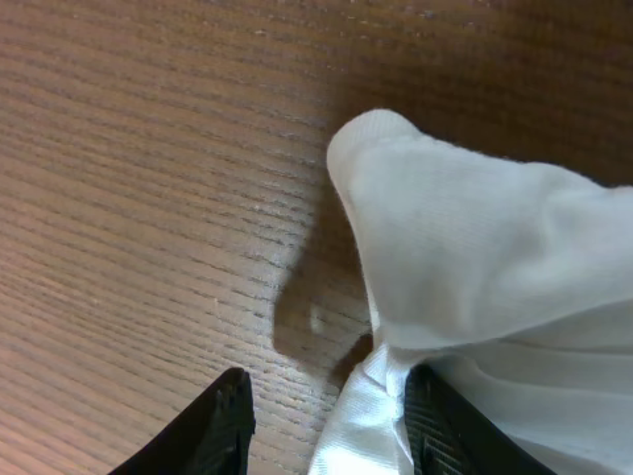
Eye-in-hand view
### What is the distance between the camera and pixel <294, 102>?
9.2 cm.

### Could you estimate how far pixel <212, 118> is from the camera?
9.8 cm.

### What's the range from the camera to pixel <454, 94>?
8.3 cm.

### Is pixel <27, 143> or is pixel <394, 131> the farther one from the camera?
Pixel <27, 143>.

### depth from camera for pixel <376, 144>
8.5 cm.

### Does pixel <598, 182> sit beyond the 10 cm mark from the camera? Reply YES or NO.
NO.

